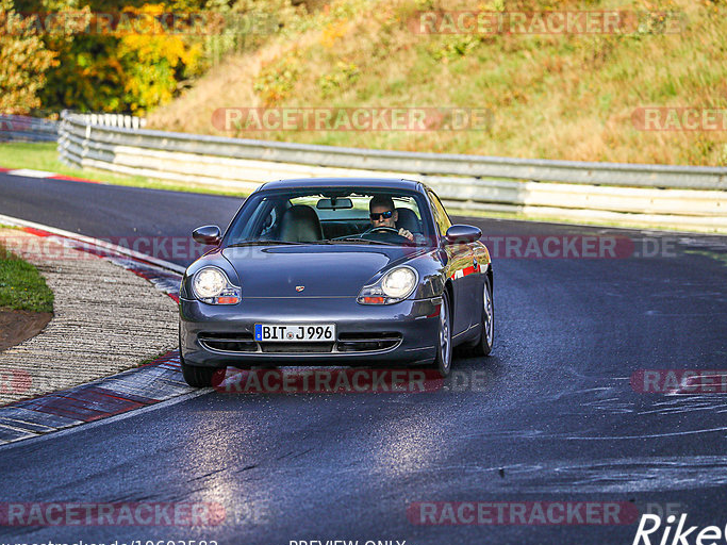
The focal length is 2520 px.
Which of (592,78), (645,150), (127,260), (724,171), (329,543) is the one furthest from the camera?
(592,78)

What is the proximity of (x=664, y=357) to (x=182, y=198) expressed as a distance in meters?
27.1

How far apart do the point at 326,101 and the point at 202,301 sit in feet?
173

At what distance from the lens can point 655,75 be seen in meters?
59.9

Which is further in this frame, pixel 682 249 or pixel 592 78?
pixel 592 78

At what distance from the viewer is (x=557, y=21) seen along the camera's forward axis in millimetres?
69039

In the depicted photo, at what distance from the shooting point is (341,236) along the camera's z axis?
20.1m

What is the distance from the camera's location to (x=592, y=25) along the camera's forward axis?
67.8 metres

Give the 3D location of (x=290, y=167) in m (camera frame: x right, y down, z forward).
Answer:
(-1.47, -2.10, 50.59)

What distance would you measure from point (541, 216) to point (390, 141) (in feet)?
56.2

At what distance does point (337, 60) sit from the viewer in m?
73.9

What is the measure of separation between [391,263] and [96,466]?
505 cm

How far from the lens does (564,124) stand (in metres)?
57.8

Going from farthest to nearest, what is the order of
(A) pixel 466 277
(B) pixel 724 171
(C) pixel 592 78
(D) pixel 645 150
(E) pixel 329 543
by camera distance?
1. (C) pixel 592 78
2. (D) pixel 645 150
3. (B) pixel 724 171
4. (A) pixel 466 277
5. (E) pixel 329 543

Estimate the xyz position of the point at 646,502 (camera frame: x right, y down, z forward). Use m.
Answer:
(1.27, 1.03, 11.30)

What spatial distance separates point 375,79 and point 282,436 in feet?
184

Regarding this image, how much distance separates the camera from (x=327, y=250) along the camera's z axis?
18.6m

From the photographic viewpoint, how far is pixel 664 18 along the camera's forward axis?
6531 centimetres

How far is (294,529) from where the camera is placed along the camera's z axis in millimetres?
10662

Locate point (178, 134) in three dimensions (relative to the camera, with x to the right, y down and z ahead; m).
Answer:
(-3.96, -2.95, 53.95)

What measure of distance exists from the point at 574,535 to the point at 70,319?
12195 millimetres

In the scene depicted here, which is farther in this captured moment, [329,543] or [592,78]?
[592,78]

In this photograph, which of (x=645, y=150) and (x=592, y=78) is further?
(x=592, y=78)
